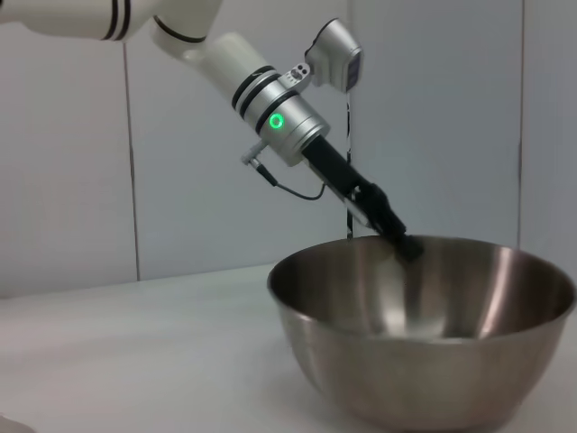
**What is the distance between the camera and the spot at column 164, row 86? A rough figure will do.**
Close to 82 centimetres.

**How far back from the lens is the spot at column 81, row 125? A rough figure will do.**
Depth: 77 centimetres.

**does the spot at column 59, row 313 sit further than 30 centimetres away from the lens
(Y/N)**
Y

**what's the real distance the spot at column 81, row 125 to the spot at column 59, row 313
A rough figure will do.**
I'd say 26 centimetres.

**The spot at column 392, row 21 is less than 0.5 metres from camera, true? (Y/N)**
N

